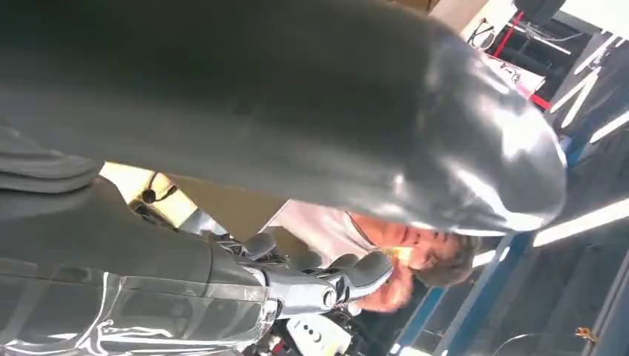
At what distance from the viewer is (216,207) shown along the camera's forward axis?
416 mm

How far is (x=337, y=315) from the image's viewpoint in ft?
6.779

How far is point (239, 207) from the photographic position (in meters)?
0.404
